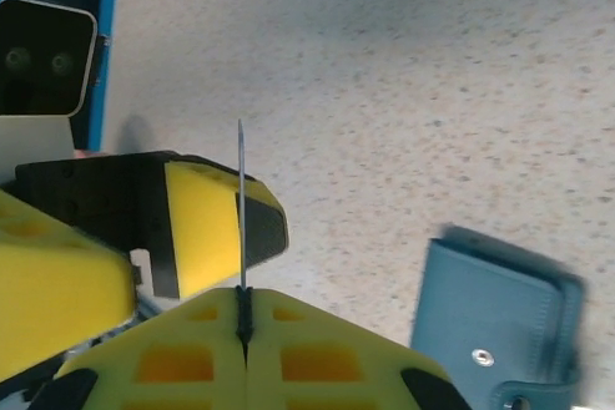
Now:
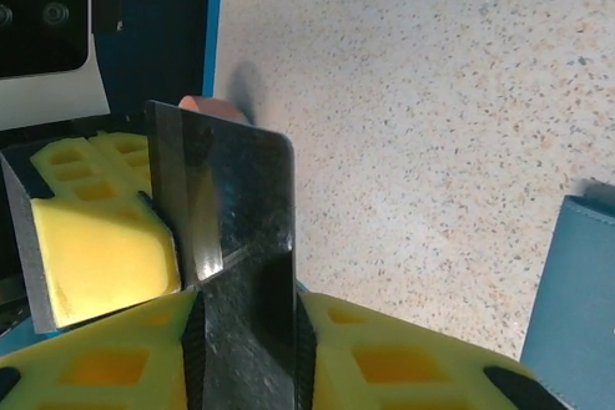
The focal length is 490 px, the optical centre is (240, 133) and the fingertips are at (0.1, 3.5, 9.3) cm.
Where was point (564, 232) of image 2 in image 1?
[431, 270]
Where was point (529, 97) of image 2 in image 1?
[398, 153]
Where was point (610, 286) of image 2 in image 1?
[468, 314]
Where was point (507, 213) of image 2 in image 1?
[383, 257]
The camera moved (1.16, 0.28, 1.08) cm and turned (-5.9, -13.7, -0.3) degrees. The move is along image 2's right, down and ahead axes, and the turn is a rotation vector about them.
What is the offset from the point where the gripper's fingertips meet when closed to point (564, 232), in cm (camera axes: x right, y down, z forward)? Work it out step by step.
In image 1: (431, 270)
Lens distortion: small, but the shift is too small to rely on once the turn is undone
Estimated depth ≈ 25.1 cm
Right of the camera ≈ 16.8 cm
Down from the camera ≈ 5.1 cm
Offset = (right, down, depth) − fingertips = (16.8, 5.1, 25.1) − (0.1, 3.5, 9.3) = (16.7, 1.6, 15.8) cm
Would the fingertips close on that exact spot? no
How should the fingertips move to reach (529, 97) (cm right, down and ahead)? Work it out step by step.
In image 1: (398, 153)
Lens distortion: small, but the shift is too small to rely on once the turn is undone
Estimated depth ≈ 28.5 cm
Right of the camera ≈ 17.0 cm
Down from the camera ≈ -2.1 cm
Offset = (right, down, depth) − fingertips = (17.0, -2.1, 28.5) − (0.1, 3.5, 9.3) = (16.9, -5.6, 19.2) cm
Would the fingertips close on that exact spot? no
